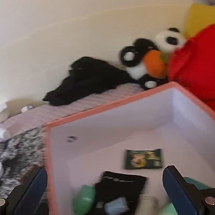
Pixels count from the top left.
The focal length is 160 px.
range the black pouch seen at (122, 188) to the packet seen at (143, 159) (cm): 9.4
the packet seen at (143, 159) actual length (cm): 9.1
